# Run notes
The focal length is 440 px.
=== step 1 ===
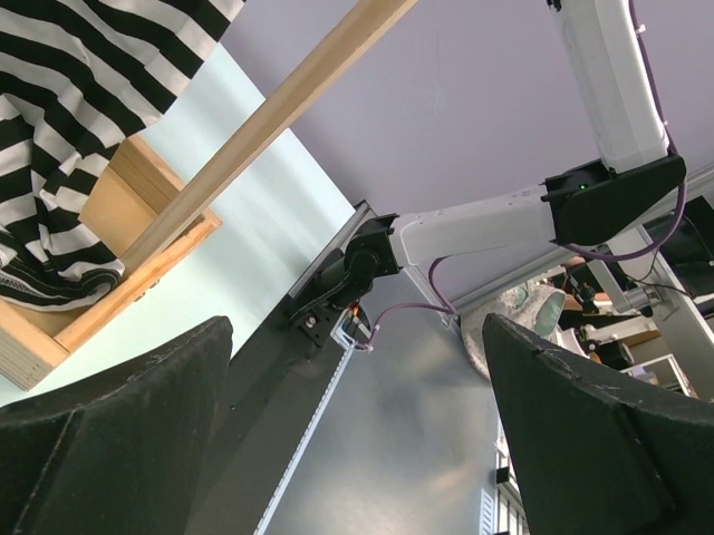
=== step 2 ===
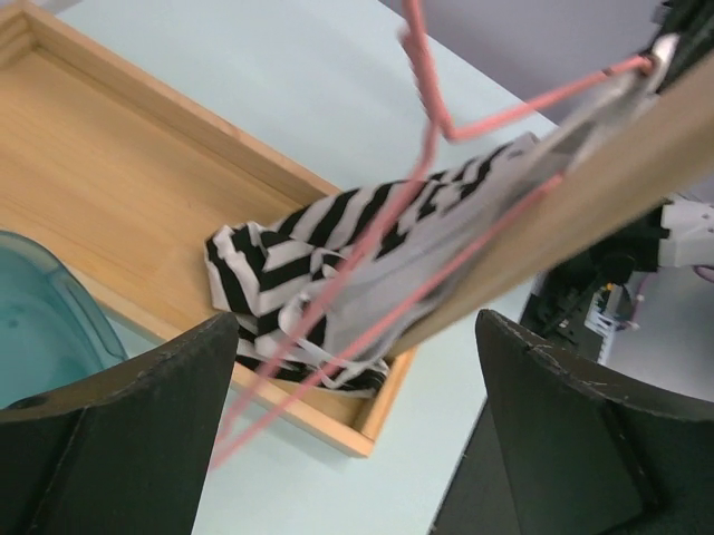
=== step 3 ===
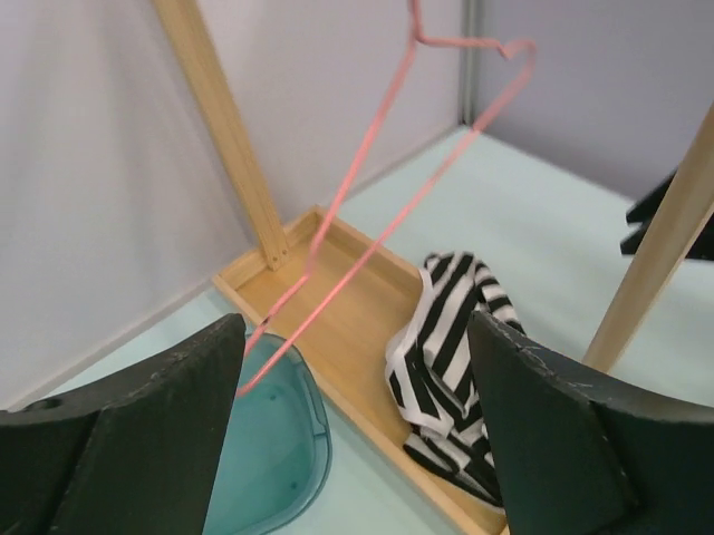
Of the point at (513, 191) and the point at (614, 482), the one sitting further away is the point at (513, 191).
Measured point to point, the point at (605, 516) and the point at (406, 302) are sixty-three centimetres apart.
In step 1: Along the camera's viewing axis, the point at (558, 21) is thirty-nine centimetres out.
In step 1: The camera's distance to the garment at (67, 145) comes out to thirty-six centimetres.
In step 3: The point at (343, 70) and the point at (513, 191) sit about thirty-nine centimetres from each other.
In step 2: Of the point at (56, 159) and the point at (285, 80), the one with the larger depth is the point at (285, 80).
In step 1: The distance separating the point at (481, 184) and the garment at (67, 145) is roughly sixty-eight centimetres.
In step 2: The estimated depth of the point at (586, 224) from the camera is twenty centimetres.
